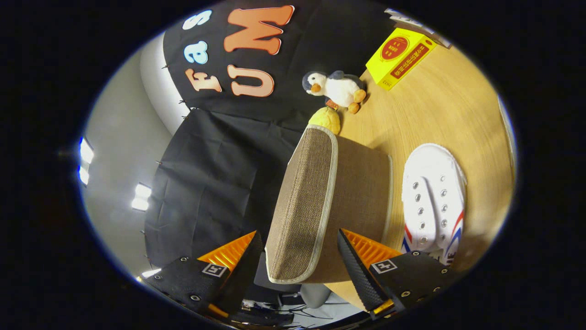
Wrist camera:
How much greater is the camera distance to the spot at x=197, y=120 than to the spot at x=366, y=79?
A. 1.359 meters B. 0.737 meters
B.
quick q: the spot at x=305, y=239 farther from cam than the spot at x=248, y=204?
A. No B. Yes
A.
The spot at x=310, y=239 is how far from the camera?
A. 0.072 meters B. 0.017 meters C. 0.146 meters D. 0.035 meters
C.
Which of the two, the spot at x=253, y=123 or the spot at x=301, y=60, is further from the camera?
A. the spot at x=253, y=123 B. the spot at x=301, y=60
A.
